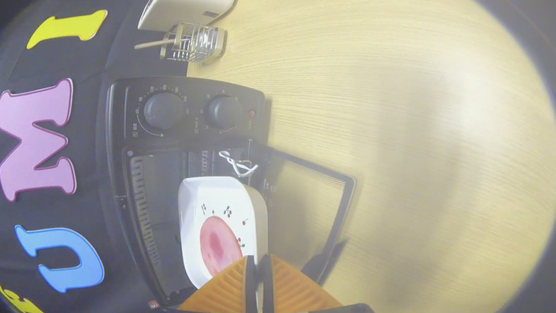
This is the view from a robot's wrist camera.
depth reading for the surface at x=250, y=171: 9.0 in
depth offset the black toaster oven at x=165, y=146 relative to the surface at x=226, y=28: -6.1 in
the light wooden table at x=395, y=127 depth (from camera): 7.1 in
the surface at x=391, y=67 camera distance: 6.6 in
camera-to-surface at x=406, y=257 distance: 6.9 in
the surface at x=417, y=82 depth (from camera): 6.1 in
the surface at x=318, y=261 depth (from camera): 8.7 in
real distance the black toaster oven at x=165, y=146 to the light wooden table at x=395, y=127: 8.4 in
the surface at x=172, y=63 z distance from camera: 21.5 in
